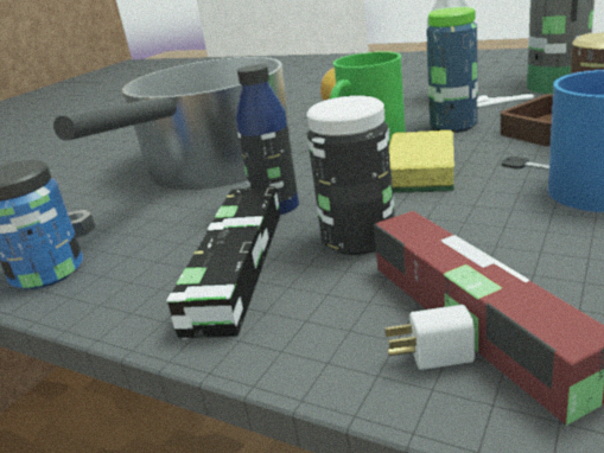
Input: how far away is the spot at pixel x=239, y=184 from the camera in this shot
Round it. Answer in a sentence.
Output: The spot at pixel x=239, y=184 appears at a camera distance of 27 in.
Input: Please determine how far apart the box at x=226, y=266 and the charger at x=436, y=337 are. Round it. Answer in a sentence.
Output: The straight-line distance between the box at x=226, y=266 and the charger at x=436, y=337 is 7 in.
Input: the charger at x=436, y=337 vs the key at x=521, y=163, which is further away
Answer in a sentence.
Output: Of the two, the charger at x=436, y=337 and the key at x=521, y=163, the farther is the key.
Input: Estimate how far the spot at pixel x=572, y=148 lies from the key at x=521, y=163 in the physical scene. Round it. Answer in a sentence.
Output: The actual distance between the key at x=521, y=163 and the spot at pixel x=572, y=148 is close to 5 in.
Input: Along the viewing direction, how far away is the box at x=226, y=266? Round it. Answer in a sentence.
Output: The distance from the camera to the box at x=226, y=266 is 17 in.
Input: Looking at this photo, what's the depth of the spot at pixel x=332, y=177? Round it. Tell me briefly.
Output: The spot at pixel x=332, y=177 sits 18 in from the camera.
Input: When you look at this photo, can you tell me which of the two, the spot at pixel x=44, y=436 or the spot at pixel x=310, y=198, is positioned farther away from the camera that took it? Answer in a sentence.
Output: Of the spot at pixel x=44, y=436 and the spot at pixel x=310, y=198, the camera is farther from the spot at pixel x=44, y=436.
